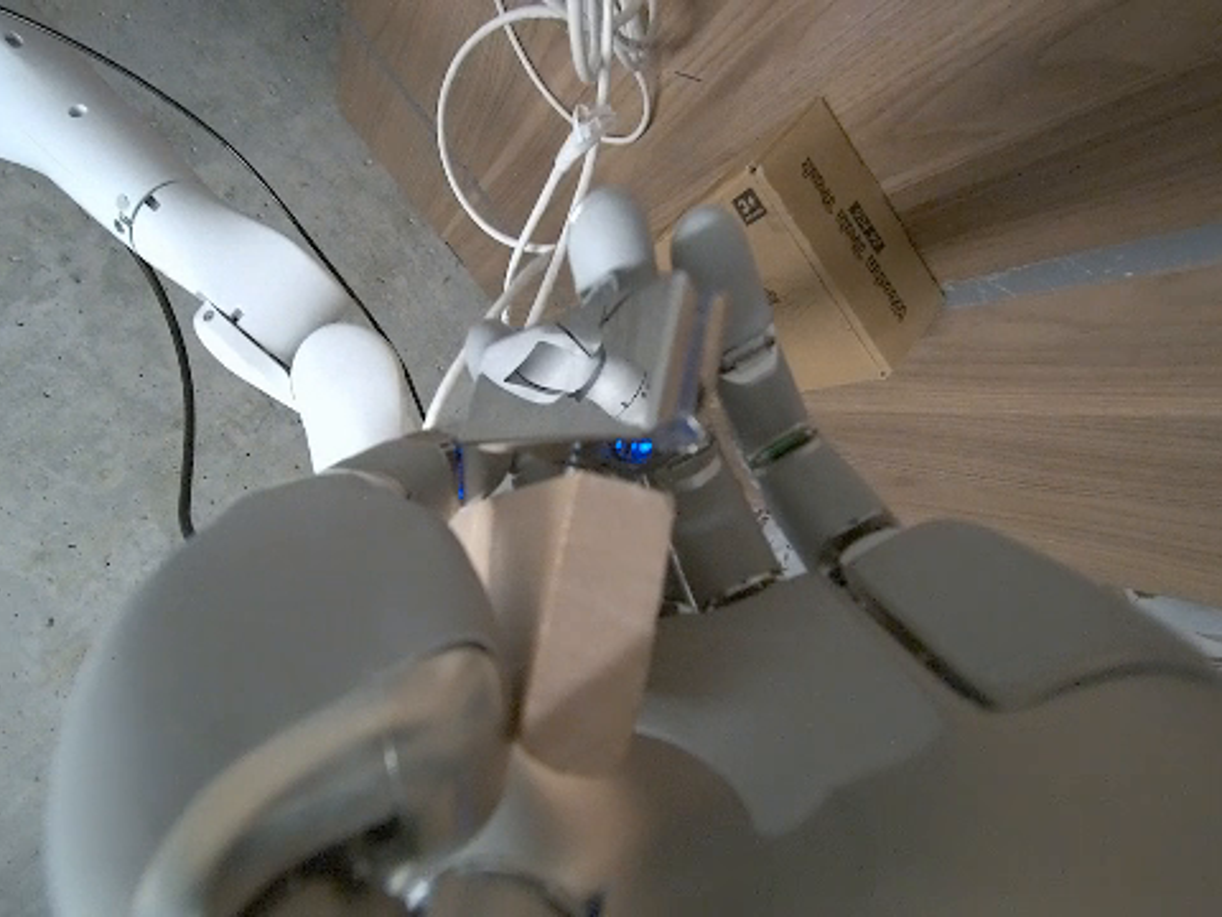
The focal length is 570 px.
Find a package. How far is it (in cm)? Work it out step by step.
Location: (854, 291)
Edges: (759, 149), (889, 371)
Size in the image = √((889 − 759)² + (371 − 149)²) = 257 px
Physical size ≈ 14.4 cm
Distance = focal length × physical size ÷ size in the image = 570 × 14.4 ÷ 257 = 31.9 cm
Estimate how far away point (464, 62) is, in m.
0.546
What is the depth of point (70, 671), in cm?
76.8
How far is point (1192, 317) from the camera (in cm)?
28.1
